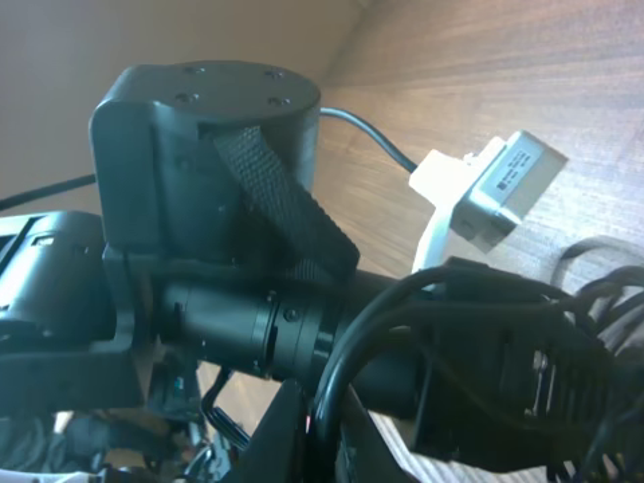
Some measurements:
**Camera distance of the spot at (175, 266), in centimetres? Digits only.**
15.9

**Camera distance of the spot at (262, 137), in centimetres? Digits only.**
12.7

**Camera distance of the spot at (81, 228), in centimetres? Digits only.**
18.0

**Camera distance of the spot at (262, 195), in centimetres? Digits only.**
13.7

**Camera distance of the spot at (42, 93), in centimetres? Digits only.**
66.6

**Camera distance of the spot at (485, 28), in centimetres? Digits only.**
47.4

